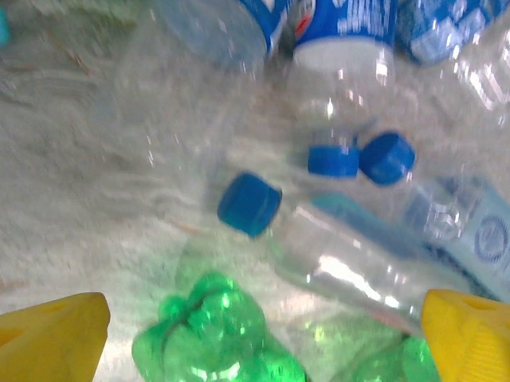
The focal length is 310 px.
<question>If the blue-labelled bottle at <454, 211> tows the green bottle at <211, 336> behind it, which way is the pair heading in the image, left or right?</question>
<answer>right</answer>
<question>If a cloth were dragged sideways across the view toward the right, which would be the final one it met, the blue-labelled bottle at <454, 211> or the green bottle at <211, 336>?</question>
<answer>the blue-labelled bottle</answer>
